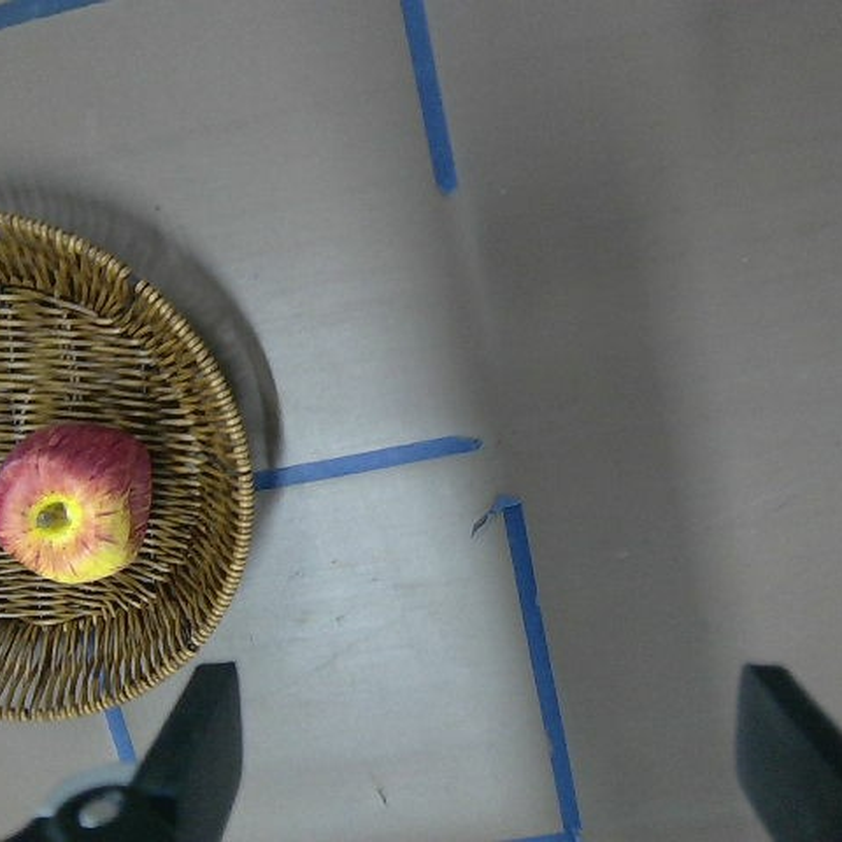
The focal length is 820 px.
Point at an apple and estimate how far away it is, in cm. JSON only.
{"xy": [71, 492], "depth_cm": 35.3}
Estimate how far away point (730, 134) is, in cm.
36.7
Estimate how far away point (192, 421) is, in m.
0.402
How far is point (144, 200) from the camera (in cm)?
38.6
